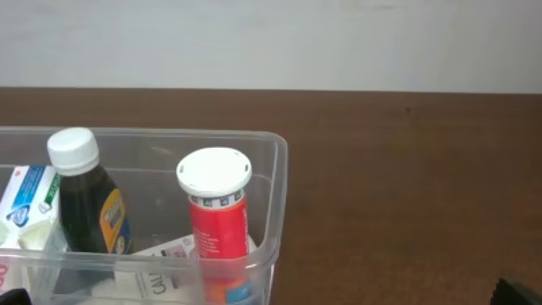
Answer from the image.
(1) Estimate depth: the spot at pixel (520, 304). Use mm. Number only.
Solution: 82
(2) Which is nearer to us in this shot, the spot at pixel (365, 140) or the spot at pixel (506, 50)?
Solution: spot at pixel (365, 140)
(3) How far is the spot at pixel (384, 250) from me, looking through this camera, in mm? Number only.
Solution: 352
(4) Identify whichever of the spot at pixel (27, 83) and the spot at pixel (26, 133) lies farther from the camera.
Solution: spot at pixel (27, 83)
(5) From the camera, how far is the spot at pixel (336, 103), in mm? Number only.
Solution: 592
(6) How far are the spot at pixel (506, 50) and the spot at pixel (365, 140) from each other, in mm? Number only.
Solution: 250
